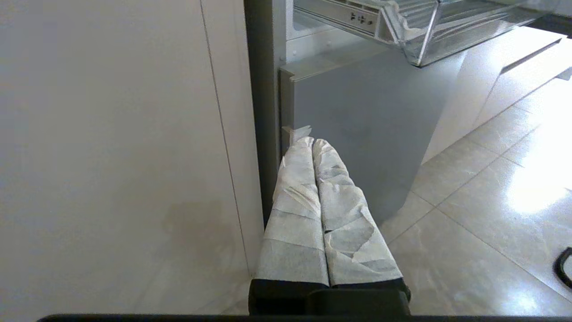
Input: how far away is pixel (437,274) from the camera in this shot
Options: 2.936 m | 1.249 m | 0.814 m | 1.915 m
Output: 1.249 m
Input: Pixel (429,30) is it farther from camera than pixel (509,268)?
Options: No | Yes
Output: No
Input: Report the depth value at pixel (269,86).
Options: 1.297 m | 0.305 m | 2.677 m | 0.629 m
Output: 0.629 m
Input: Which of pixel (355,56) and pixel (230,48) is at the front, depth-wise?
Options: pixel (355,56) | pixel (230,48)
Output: pixel (230,48)
